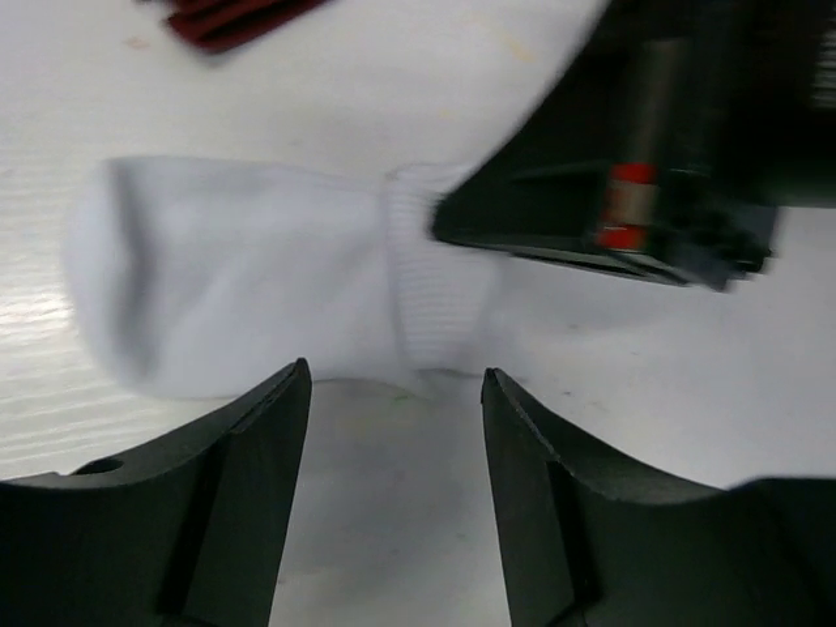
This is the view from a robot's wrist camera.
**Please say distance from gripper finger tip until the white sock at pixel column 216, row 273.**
Straight-line range from the fingertips to the white sock: 3.3 in.

